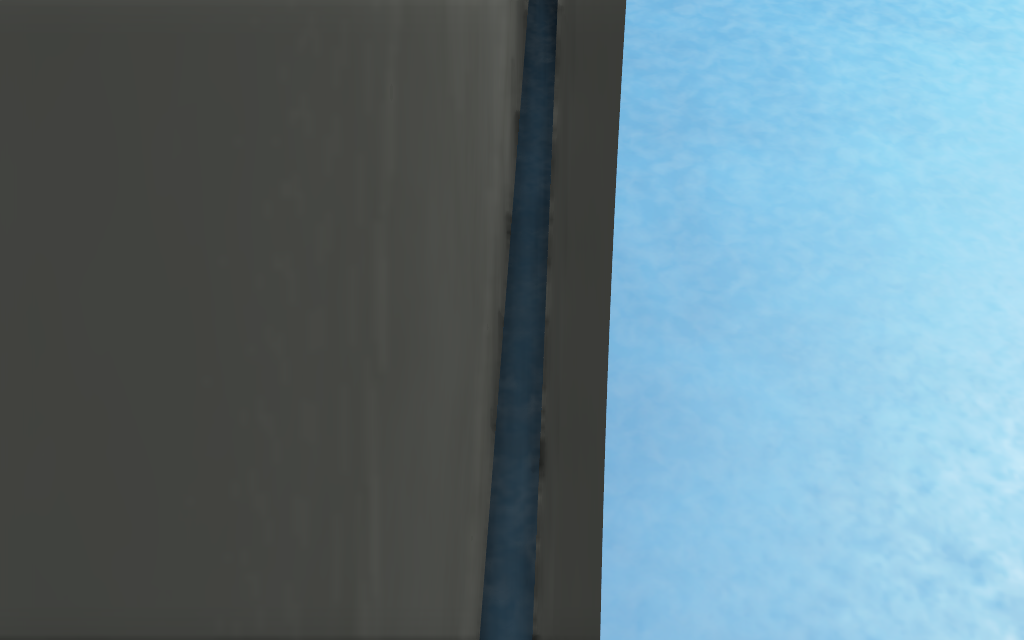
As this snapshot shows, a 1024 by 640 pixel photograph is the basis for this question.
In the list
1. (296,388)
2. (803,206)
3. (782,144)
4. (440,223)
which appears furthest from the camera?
(782,144)

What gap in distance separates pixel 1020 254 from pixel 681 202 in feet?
2.310

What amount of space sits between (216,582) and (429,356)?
433 mm

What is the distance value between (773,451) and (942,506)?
28.5 centimetres

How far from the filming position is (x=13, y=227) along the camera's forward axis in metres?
0.142

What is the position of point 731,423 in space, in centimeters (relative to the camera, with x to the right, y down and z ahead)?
(39.2, 18.5, 172.4)

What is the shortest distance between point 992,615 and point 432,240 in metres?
1.256

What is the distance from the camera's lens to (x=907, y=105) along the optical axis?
92.07 inches

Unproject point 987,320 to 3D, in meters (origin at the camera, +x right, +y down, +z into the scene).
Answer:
(0.929, 0.001, 1.885)

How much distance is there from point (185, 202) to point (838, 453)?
64.04 inches

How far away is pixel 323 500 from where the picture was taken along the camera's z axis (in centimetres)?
35.6

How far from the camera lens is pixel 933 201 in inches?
83.13

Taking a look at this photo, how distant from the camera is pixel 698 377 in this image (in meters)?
1.792

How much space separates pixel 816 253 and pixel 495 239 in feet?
2.809

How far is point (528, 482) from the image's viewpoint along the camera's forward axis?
164.3cm

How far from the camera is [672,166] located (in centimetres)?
218.8

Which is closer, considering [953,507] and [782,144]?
[953,507]

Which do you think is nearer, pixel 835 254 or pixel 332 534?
pixel 332 534

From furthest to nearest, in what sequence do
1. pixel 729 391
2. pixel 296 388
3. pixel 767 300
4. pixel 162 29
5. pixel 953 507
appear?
pixel 767 300 → pixel 729 391 → pixel 953 507 → pixel 296 388 → pixel 162 29

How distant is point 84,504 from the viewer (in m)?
0.168

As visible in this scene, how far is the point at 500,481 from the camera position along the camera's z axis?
1644mm

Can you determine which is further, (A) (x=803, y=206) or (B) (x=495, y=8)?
(A) (x=803, y=206)

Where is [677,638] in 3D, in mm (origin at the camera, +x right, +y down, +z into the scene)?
(251, 483, 1463)
